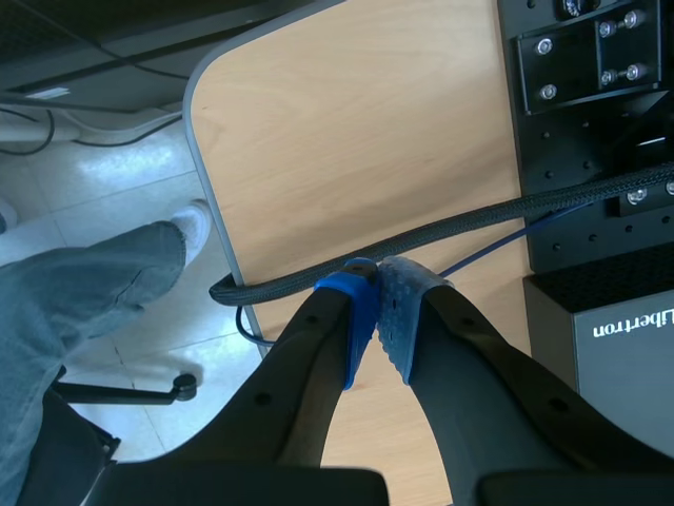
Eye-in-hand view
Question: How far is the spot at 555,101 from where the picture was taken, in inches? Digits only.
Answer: 11.6

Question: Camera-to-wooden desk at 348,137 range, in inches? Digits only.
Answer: 12.5

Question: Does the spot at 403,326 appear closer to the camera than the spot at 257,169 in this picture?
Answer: Yep

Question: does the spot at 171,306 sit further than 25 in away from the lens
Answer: Yep

